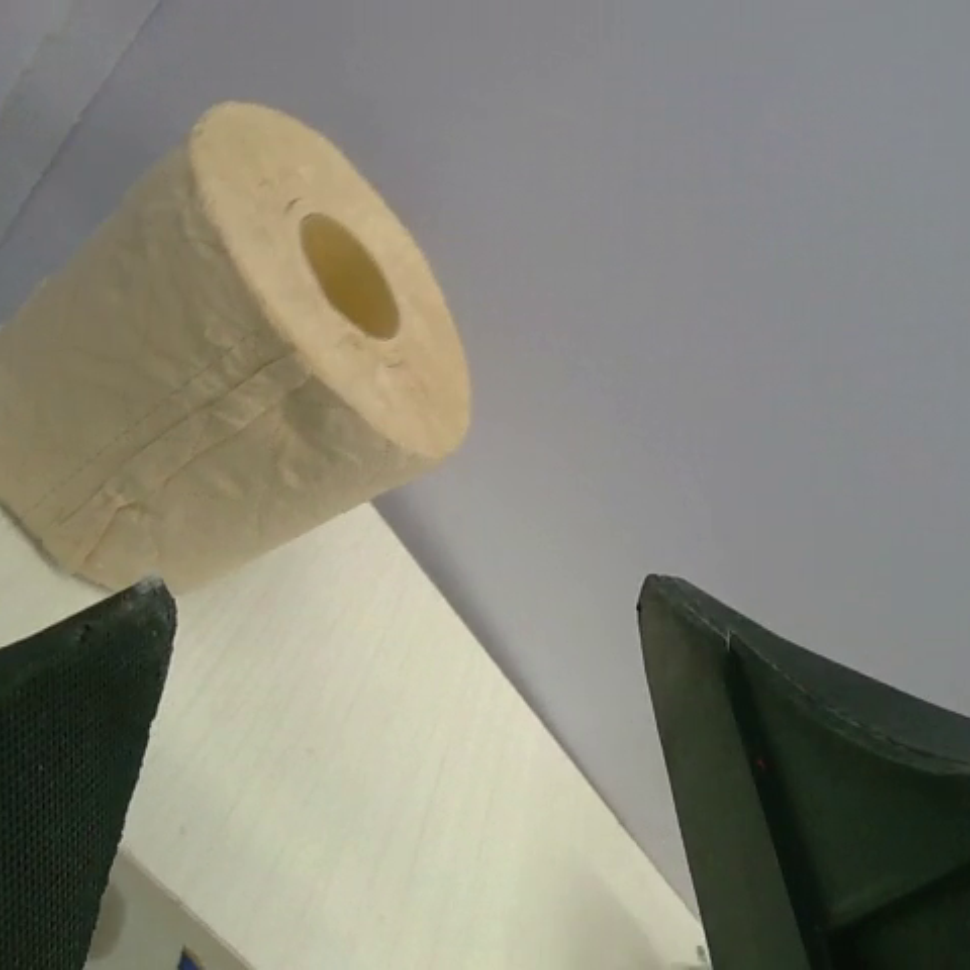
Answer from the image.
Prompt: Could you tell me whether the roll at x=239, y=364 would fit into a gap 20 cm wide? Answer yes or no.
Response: yes

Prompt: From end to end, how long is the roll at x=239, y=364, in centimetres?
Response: Physically, the roll at x=239, y=364 is about 15.6 cm in length.

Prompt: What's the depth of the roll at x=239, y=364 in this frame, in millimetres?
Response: The roll at x=239, y=364 appears at a camera distance of 194 mm.

